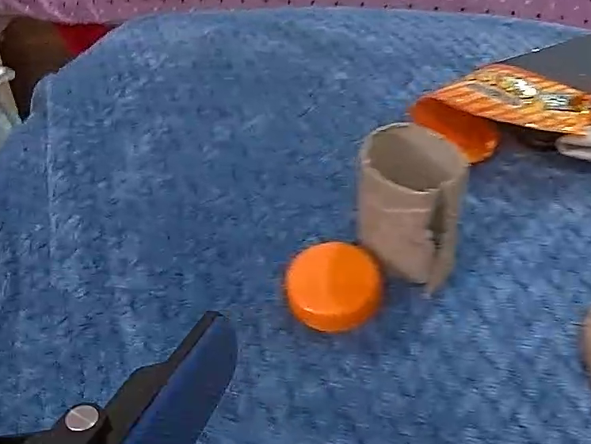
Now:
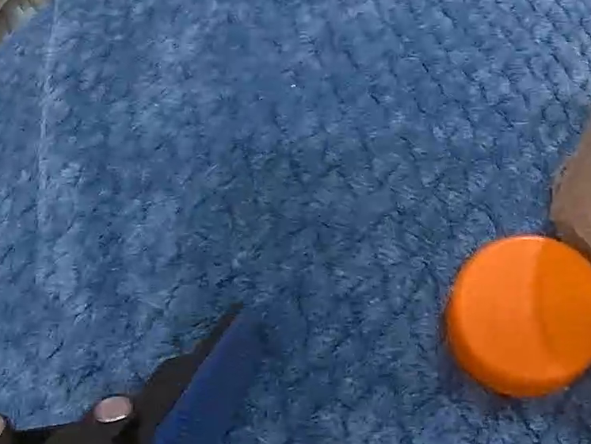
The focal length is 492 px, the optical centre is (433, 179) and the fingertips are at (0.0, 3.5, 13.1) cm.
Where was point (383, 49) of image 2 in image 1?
[265, 146]
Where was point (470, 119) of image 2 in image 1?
[314, 185]
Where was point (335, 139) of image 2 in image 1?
[232, 199]
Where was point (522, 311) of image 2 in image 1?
[322, 282]
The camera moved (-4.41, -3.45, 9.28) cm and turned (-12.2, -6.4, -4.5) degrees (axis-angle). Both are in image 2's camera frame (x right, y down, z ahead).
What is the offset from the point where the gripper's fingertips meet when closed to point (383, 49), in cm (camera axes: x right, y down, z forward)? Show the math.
In image 1: (265, 146)
Lens distortion: too large to triangulate
Depth ≈ 17.4 cm
Right of the camera = (x − centre x) × depth / focal length = (383 − 433) × 17.4 / 492 = -1.8 cm
Down from the camera = (y − centre y) × depth / focal length = (49 − 179) × 17.4 / 492 = -4.6 cm
From the fingertips = (right, down, depth) − fingertips = (-1.8, -4.6, 17.4) − (0.0, 3.5, 13.1) = (-1.8, -8.1, 4.3) cm
Would the fingertips close on that exact spot? no
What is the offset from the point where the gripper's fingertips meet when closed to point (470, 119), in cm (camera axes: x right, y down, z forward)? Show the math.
In image 1: (314, 185)
Lens distortion: small
Without the rotation = (314, 185) rotated by (12.2, 6.4, 4.5) degrees = (373, 73)
Shift in x = 373 − 470 = -97 px
Pixels from centre = 373 − 433 = -60 px
Depth = (focal length × move right − pixels from centre × move ahead) / shift = (492 × (-4.41) − (-60) × 9.28) / (-97) = (-2169.72 − (-556.8)) / (-97) = -1612.92 / (-97) = 16.6 cm
Right of the camera = (x − centre x) × depth / focal length = (470 − 433) × 16.6 / 492 = 1.2 cm
Down from the camera = (y − centre y) × depth / focal length = (119 − 179) × 16.6 / 492 = -2.0 cm
From the fingertips = (right, down, depth) − fingertips = (1.2, -2.0, 16.6) − (0.0, 3.5, 13.1) = (1.2, -5.5, 3.5) cm
Would the fingertips close on that exact spot? no
